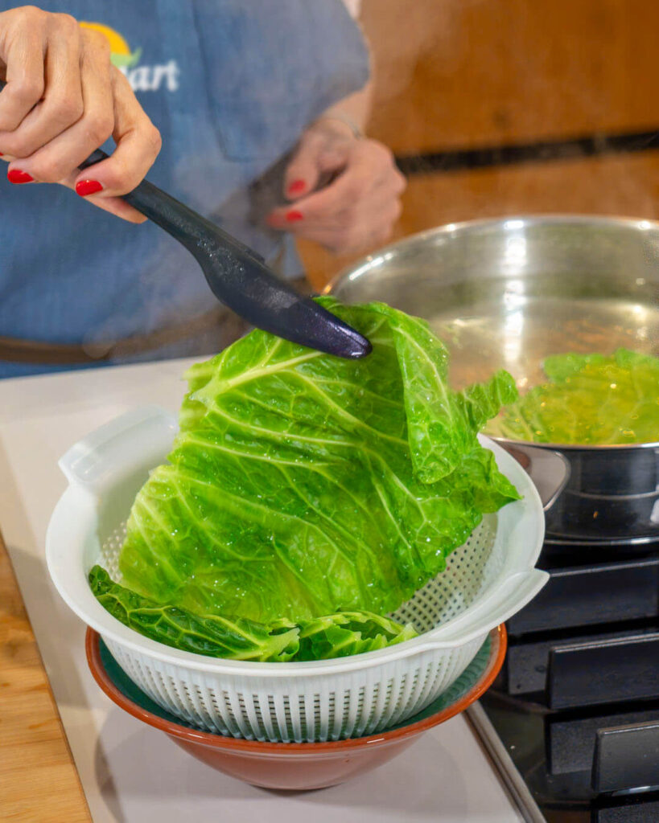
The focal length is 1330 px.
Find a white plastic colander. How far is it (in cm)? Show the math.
Location: (289, 686)
Edge pixels: (46, 554), (483, 641)
Apparent size = √((483 - 46)² + (641 - 554)²) = 446 px
Real size ≈ 21.9 cm
Depth = focal length · real size / apparent size = 1330 · 21.9 / 446 = 65.3 cm
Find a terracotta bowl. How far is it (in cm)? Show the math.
Location: (297, 754)
Edge pixels: (122, 708), (478, 698)
Apparent size = √((478 - 122)² + (708 - 698)²) = 356 px
Real size ≈ 17.7 cm
Depth = focal length · real size / apparent size = 1330 · 17.7 / 356 = 66.1 cm
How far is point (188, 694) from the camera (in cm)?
64.5
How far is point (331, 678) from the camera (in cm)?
62.2
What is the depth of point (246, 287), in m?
0.751
